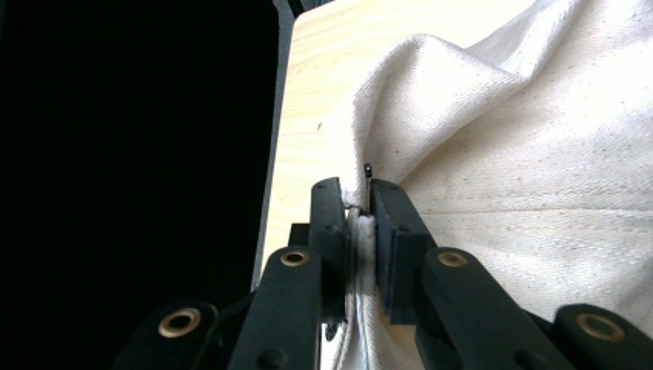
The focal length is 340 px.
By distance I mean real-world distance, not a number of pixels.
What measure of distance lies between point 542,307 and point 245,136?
2.452 feet

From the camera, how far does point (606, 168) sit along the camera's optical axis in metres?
0.15

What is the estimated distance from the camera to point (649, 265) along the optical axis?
14.7 cm

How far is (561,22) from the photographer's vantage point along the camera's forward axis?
14.5 centimetres

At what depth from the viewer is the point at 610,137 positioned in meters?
0.15

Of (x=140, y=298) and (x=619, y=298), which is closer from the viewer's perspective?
(x=619, y=298)

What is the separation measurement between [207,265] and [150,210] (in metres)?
0.18

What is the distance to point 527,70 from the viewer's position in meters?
0.16

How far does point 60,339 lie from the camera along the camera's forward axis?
61.0cm

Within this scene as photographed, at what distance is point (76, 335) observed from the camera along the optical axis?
62.4cm

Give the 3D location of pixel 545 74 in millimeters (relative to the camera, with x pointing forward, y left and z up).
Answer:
(161, -106, 53)

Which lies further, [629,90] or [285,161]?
[285,161]

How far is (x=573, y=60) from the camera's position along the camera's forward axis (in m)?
0.15

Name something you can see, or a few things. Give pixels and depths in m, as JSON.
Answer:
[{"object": "cloth", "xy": [478, 154], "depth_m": 0.177}]

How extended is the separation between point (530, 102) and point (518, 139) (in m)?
0.02

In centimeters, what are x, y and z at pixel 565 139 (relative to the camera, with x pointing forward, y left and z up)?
(16.1, -11.6, 2.2)

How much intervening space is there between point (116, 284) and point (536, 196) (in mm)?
740

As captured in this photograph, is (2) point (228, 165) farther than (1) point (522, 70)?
Yes
